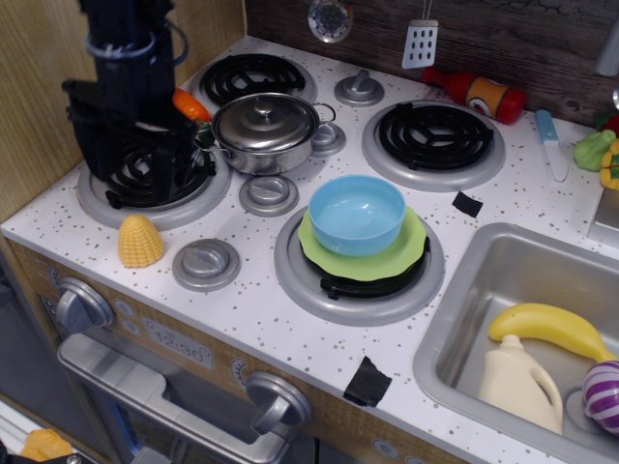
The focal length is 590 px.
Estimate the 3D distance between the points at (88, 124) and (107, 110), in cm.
2.5
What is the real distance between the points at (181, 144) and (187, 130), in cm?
1.8
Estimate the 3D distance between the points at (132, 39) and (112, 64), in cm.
2.3
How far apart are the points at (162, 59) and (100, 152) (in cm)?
8.7
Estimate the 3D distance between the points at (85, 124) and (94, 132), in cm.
1.1
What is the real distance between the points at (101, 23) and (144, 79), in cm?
4.2
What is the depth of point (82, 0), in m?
0.338
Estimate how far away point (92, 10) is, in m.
0.331
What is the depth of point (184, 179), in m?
0.420
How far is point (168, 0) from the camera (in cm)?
35.8
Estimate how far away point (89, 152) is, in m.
0.408
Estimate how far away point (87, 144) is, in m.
0.404
